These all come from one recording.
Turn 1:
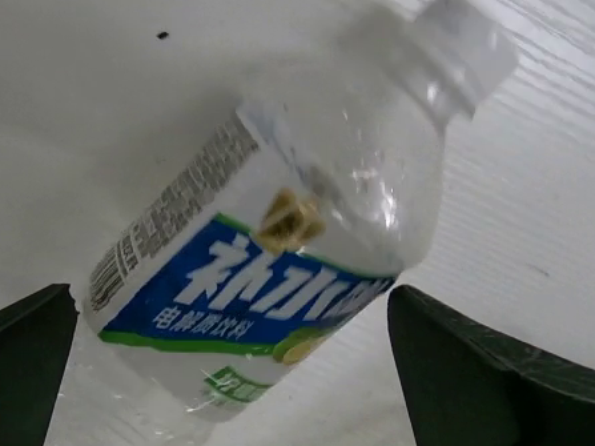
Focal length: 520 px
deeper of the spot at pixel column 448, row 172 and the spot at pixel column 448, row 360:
the spot at pixel column 448, row 172
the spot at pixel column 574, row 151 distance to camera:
191 mm
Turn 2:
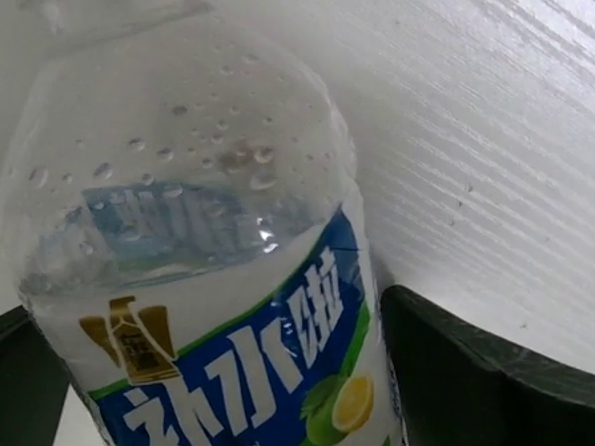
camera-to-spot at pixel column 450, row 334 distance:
103 mm
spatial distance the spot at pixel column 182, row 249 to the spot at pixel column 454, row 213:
77 mm
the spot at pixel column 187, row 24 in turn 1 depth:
166 mm
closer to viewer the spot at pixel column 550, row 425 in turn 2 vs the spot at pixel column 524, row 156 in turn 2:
the spot at pixel column 550, row 425 in turn 2
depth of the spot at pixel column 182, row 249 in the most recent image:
89 mm
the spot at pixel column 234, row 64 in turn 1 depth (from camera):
172 mm
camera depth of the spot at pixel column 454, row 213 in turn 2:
137 mm
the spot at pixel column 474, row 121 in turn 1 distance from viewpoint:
185 mm
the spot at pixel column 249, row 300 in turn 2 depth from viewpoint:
90 mm
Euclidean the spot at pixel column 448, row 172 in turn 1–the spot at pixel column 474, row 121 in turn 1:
19 mm
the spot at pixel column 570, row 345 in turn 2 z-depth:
154 mm
